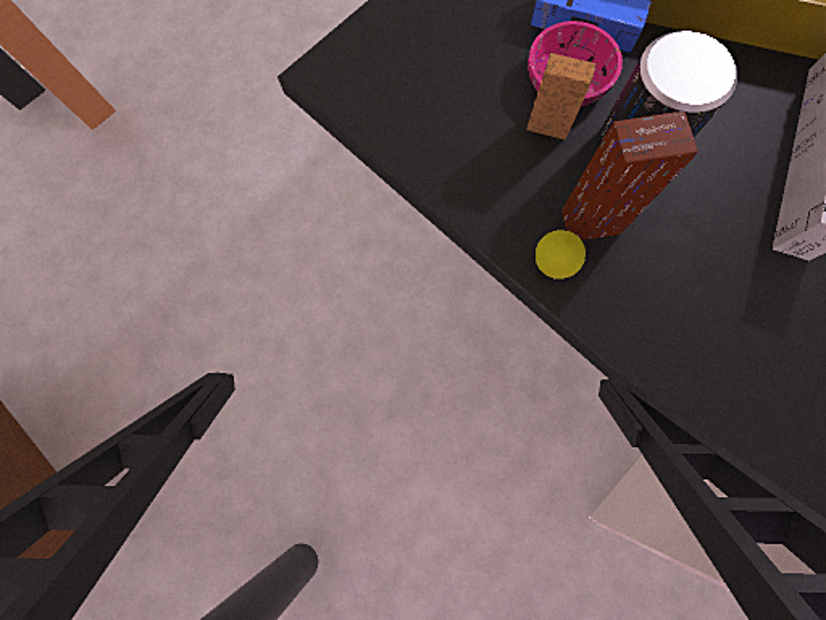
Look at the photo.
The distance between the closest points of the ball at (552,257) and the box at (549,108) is 10.9 cm.
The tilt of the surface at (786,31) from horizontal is 90°.
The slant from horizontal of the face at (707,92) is 1°.
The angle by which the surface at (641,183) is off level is 90°.
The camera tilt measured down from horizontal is 75°.
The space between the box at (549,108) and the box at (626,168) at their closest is 7.4 cm.
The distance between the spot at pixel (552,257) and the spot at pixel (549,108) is 14.5 cm.
